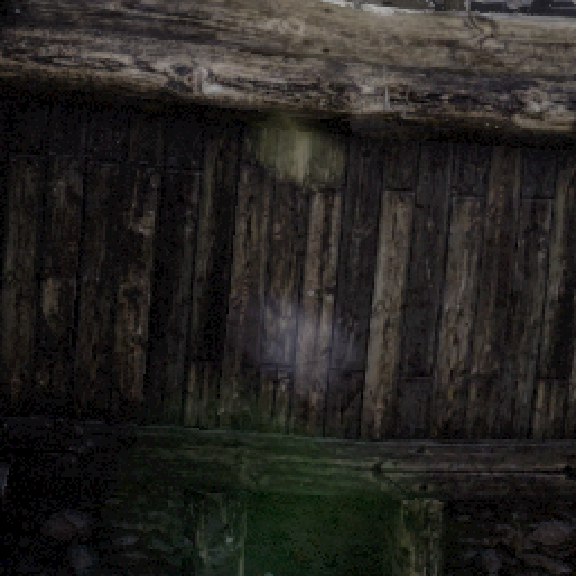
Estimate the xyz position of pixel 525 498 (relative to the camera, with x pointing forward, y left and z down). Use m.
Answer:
(5.15, -1.68, 1.46)

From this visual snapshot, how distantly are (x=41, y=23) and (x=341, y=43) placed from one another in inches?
72.5

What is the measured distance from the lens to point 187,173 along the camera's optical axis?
456cm

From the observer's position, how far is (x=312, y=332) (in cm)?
485

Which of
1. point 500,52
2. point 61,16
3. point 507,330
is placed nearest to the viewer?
point 61,16

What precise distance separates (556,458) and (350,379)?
1.57m

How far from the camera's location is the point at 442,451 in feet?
16.6

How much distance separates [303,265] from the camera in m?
4.76

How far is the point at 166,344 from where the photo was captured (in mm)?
4780

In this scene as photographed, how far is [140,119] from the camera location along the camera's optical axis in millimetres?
4460

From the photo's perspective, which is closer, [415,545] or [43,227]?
[43,227]

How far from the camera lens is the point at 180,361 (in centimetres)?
481

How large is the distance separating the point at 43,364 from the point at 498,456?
10.3 feet

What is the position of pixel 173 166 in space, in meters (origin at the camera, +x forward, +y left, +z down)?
(4.55, 0.73, -0.79)

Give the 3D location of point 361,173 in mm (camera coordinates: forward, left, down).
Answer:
(4667, -492, -765)

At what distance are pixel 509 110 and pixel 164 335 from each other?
8.78 feet

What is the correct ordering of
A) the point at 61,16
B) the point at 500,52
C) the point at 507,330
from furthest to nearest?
the point at 507,330
the point at 500,52
the point at 61,16

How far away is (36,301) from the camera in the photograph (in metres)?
4.62

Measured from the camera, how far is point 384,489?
5.08 meters

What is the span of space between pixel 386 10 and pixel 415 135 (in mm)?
824

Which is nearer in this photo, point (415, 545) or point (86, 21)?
point (86, 21)

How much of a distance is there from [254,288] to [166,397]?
94 centimetres
